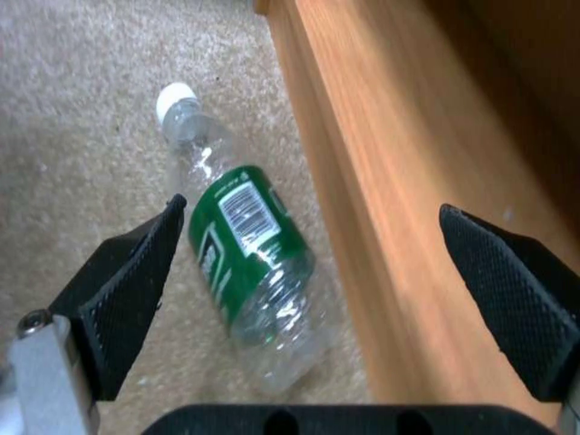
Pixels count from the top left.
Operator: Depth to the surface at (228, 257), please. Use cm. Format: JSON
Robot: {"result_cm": 15.3}
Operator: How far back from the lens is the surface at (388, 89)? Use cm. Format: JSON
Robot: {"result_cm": 24.5}
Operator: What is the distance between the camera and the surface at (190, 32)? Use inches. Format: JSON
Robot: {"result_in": 12.0}
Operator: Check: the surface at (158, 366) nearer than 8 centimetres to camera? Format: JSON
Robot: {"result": false}
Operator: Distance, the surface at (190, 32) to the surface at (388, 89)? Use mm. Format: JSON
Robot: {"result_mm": 207}
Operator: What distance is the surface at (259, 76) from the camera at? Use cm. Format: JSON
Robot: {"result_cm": 30.8}
